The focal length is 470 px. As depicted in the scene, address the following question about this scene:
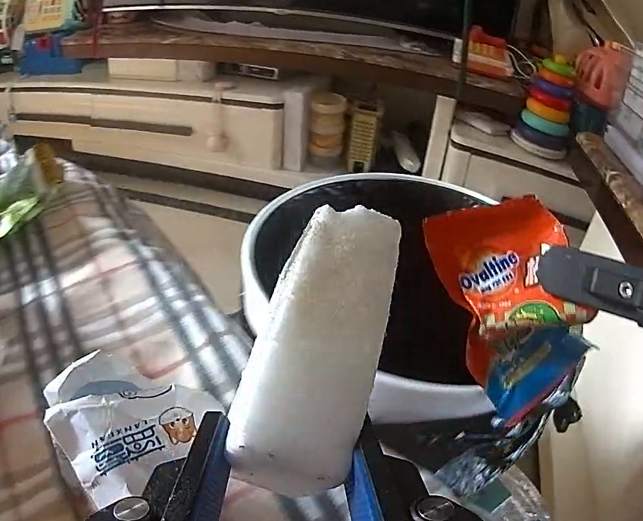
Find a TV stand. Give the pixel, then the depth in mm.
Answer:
(226, 103), 1113 mm

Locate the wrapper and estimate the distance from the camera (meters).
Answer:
(507, 291), 0.169 meters

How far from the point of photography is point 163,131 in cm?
119.5

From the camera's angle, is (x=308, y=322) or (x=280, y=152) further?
(x=280, y=152)

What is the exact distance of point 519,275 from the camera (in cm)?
16.8

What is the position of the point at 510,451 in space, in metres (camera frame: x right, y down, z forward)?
(0.107, 0.103, 0.229)

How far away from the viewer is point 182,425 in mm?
144

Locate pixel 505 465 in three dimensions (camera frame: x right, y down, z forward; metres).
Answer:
(0.106, 0.112, 0.231)

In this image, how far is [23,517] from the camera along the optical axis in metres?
0.14

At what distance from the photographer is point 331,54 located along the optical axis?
1.01 meters

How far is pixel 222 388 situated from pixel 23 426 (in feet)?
0.31

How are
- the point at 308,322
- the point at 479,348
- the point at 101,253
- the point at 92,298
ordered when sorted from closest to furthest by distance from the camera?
the point at 308,322 < the point at 479,348 < the point at 92,298 < the point at 101,253

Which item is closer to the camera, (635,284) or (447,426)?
(635,284)

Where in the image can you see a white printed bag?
[121, 435]

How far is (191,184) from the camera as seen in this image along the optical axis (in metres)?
1.30

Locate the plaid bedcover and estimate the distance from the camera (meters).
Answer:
(151,323), 0.229 meters

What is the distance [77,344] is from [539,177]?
1.04 meters

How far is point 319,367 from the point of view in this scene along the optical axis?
10.7cm

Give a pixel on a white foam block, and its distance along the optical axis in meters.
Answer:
(313, 345), 0.110 meters

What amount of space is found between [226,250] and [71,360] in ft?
2.98

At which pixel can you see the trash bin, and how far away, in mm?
(272, 238), 282 mm

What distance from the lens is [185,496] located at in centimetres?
7.6

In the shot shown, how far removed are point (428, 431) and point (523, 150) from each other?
982 millimetres
